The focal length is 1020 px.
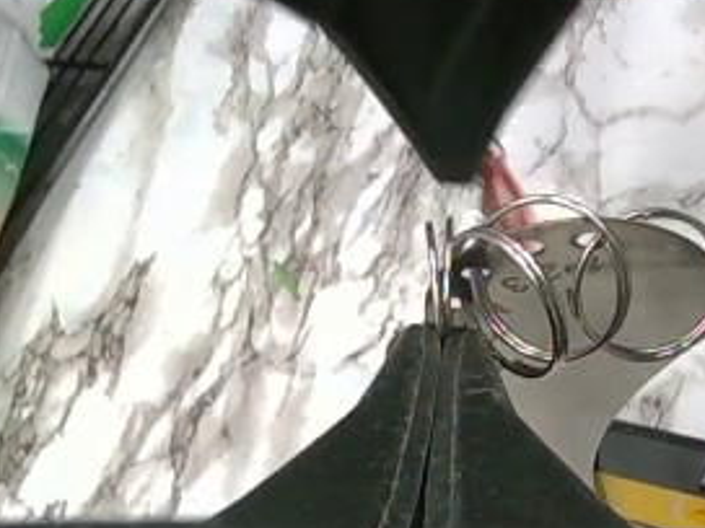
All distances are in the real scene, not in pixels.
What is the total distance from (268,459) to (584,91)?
0.21m

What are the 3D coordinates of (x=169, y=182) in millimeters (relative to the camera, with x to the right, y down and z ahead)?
(-93, -42, 537)

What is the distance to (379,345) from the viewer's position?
429mm

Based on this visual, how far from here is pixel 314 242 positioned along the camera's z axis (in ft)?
1.55

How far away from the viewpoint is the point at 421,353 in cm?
13.2

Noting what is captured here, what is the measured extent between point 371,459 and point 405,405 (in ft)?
0.05

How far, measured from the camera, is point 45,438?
485 mm

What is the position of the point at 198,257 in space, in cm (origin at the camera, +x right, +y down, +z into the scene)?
(-7.3, -0.4, 50.2)

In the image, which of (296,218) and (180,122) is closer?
(296,218)

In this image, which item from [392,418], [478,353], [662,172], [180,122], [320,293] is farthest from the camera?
[180,122]

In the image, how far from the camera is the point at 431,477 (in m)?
0.09

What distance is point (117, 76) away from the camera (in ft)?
1.97

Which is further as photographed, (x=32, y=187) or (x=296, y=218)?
(x=32, y=187)

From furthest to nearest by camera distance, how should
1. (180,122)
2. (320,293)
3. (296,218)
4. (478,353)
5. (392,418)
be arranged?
(180,122) > (296,218) > (320,293) > (478,353) > (392,418)

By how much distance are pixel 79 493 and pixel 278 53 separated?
0.24 m

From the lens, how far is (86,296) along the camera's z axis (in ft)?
1.71

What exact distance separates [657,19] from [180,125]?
0.844 ft

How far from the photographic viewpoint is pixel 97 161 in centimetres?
57.2

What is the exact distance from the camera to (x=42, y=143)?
1.925ft

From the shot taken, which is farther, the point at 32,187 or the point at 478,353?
the point at 32,187

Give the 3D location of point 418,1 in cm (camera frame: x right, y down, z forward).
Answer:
(1.6, -6.4, 24.5)

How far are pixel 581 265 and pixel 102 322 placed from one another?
39.8 cm

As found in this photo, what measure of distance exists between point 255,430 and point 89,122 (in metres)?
0.24
